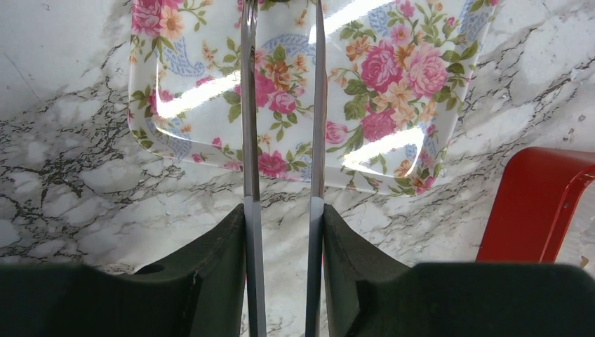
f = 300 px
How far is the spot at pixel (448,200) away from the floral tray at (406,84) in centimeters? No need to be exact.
10 centimeters.
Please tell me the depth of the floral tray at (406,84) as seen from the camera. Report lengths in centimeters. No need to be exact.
21 centimeters.
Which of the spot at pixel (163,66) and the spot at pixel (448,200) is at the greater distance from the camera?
The spot at pixel (448,200).
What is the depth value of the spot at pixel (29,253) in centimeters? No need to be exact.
22 centimeters.
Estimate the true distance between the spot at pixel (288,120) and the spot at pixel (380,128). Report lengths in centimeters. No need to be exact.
7 centimeters.
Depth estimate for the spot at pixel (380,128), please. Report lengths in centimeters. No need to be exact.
22 centimeters.
